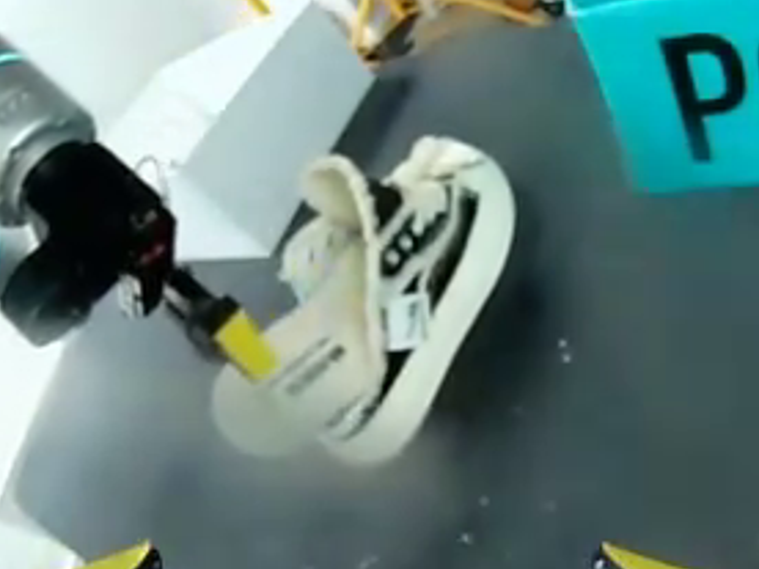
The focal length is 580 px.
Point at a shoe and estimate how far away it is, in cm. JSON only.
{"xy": [394, 268], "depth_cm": 36.0}
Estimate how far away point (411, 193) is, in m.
0.38
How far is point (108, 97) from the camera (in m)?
1.60
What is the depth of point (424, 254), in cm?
37.7
